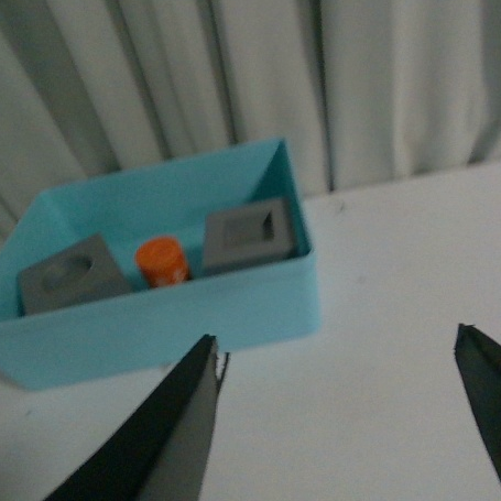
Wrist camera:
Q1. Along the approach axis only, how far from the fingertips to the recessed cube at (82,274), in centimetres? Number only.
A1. 28.1

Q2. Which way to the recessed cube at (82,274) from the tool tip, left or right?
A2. left

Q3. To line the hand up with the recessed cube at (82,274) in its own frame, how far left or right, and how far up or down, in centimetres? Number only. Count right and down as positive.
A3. [-20.7, 17.5]

